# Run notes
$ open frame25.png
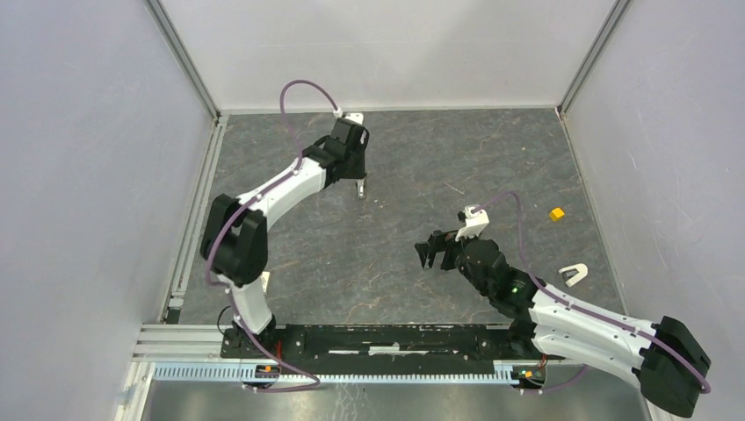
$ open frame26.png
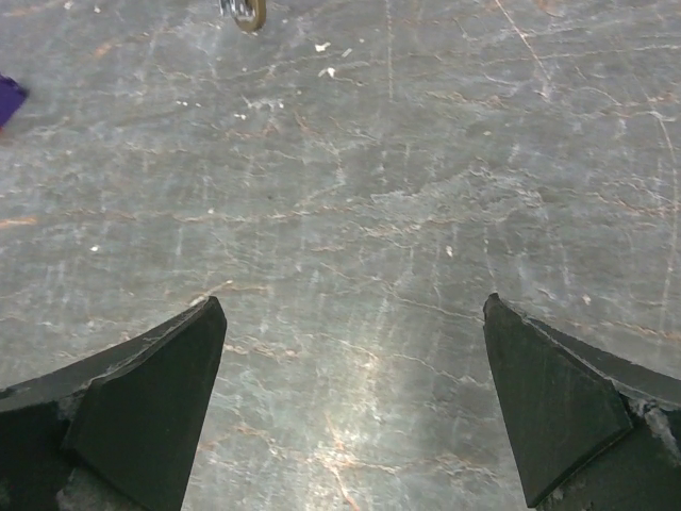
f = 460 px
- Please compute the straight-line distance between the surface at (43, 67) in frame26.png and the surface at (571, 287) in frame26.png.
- Approximately 50.6 centimetres
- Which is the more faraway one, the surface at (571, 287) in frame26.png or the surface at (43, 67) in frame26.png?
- The surface at (43, 67) in frame26.png
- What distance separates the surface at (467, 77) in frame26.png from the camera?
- Approximately 28.0 centimetres
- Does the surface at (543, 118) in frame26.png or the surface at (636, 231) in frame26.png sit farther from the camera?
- The surface at (543, 118) in frame26.png
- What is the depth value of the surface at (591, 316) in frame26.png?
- Approximately 21.7 centimetres
